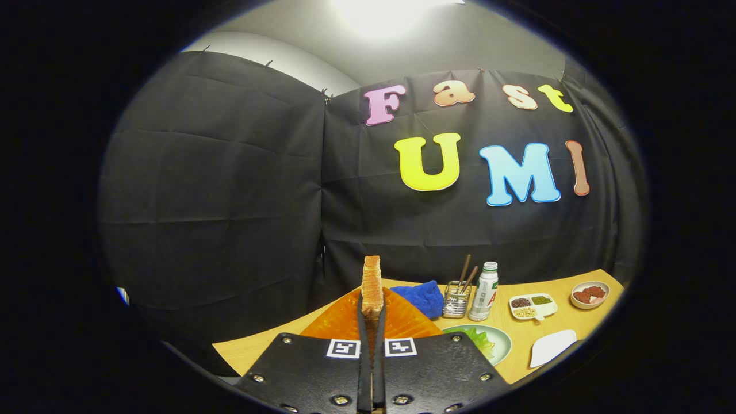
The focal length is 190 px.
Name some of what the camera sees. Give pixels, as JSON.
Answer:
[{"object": "wooden bench", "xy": [575, 322]}, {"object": "upright bread slice", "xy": [372, 284]}, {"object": "plate", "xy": [501, 340]}]

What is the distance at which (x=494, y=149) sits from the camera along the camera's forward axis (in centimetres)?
64.5

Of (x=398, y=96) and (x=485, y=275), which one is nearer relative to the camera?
(x=485, y=275)

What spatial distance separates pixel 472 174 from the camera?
702 mm

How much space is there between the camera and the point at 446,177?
0.755 meters

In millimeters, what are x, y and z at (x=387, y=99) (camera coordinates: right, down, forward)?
(82, -782, 916)

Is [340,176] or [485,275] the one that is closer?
[485,275]

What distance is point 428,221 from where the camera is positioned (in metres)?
0.794

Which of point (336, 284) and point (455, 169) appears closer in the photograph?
point (455, 169)

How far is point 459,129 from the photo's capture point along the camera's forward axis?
2.390 feet

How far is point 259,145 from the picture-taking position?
0.725m

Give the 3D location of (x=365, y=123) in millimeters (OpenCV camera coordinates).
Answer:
(-47, -600, 973)

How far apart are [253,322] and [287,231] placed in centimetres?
57.5

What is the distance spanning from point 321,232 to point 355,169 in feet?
1.518

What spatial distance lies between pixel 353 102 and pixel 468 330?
1.397m

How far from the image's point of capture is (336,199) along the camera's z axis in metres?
1.038

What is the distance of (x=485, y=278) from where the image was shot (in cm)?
38.0

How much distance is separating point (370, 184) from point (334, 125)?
0.552 m
